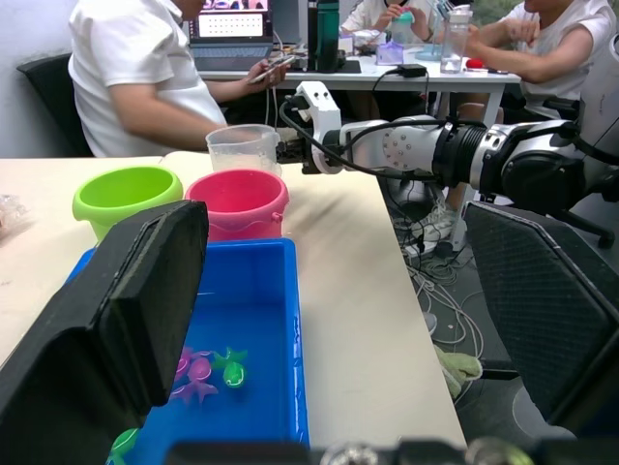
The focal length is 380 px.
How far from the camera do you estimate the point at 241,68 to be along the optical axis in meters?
1.164

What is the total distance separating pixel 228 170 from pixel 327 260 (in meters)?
0.147

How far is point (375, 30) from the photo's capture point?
4.804 ft

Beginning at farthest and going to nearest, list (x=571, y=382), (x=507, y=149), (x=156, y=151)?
(x=156, y=151), (x=507, y=149), (x=571, y=382)

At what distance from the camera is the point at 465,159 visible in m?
0.349

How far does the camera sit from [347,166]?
1.401 ft

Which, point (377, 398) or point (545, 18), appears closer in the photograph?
point (377, 398)

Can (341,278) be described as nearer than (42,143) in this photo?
Yes

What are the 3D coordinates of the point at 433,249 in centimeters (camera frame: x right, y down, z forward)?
(48.1, 6.4, 142.3)

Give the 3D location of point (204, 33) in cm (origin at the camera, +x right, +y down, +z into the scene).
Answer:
(-38.1, -74.4, 140.2)

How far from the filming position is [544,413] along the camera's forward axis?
6.8cm

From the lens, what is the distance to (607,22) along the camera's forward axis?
1032 mm

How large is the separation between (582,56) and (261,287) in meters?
1.216

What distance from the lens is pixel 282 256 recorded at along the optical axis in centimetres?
32.8

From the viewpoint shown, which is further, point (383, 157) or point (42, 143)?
point (42, 143)

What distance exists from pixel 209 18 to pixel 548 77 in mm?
1153

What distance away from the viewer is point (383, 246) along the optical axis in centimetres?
43.5

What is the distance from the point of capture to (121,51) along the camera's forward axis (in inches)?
29.63

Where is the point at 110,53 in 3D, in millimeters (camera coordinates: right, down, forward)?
(-391, -357, 749)

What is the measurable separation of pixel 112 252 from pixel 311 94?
41.0 cm

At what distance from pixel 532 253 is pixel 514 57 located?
4.120ft

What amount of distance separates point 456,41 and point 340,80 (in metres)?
0.337

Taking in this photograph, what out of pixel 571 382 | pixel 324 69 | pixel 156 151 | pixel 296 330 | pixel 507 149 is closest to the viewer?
pixel 571 382
